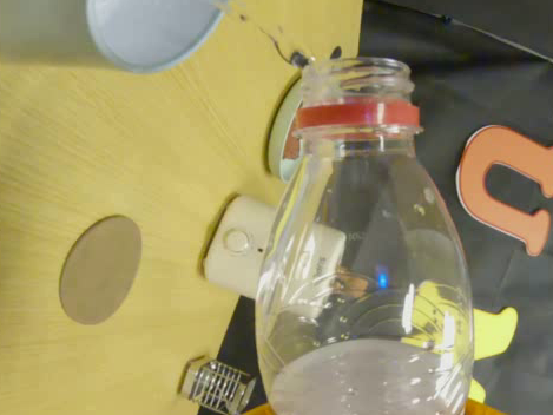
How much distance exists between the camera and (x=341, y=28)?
26.97 inches

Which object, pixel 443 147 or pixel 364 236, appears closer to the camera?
pixel 364 236

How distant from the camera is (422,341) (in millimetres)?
82

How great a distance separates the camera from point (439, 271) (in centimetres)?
8.6

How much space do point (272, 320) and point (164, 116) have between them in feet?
1.007

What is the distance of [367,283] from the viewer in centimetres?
8.6

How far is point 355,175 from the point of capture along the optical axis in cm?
9.3

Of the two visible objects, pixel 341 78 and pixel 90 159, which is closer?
pixel 341 78

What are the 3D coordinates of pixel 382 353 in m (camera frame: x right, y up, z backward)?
(0.024, -0.040, -0.083)

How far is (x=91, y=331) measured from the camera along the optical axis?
337 mm

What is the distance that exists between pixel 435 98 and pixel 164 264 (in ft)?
2.540

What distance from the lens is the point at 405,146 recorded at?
0.095 metres

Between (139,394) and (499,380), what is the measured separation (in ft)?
2.635

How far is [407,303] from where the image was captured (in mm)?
83

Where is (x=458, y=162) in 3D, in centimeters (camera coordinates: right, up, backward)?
(42.0, 13.2, -83.5)

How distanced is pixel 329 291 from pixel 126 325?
0.383 m

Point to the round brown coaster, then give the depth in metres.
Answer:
(101,269), 0.335 metres

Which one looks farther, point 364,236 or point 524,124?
point 524,124
